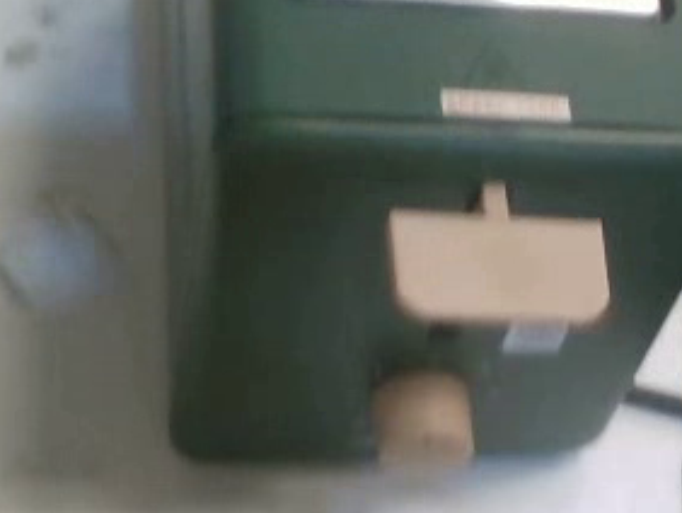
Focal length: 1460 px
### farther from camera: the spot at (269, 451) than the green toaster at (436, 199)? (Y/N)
Y

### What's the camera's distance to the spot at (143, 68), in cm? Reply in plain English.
From the lens, the spot at (143, 68) is about 52.4 centimeters away.

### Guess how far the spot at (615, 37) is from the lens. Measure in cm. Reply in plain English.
From the lens, the spot at (615, 37) is about 34.8 centimeters away.

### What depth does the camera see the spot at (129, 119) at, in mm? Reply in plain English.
In camera coordinates, the spot at (129, 119) has a depth of 511 millimeters.

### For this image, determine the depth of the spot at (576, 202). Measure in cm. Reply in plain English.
Relative to the camera, the spot at (576, 202) sits at a depth of 34.3 centimeters.

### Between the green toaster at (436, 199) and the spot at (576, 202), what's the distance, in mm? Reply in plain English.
Straight-line distance, the green toaster at (436, 199) to the spot at (576, 202): 34 millimeters.

